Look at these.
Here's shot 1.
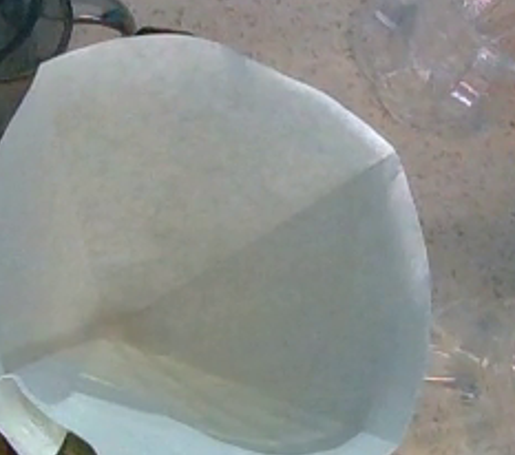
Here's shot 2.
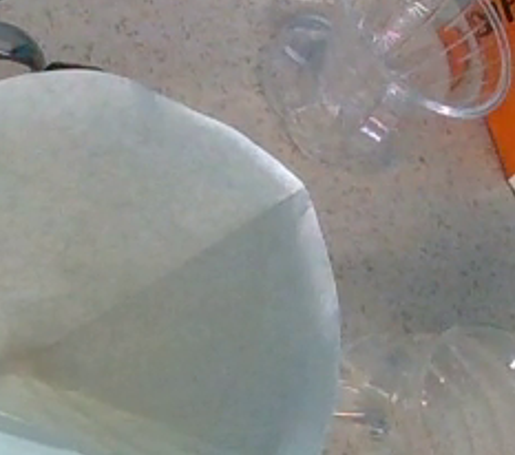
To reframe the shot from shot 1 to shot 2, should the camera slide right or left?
right
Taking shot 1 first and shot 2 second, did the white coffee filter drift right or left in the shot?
left
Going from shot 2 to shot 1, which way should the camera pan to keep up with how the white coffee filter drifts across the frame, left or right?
right
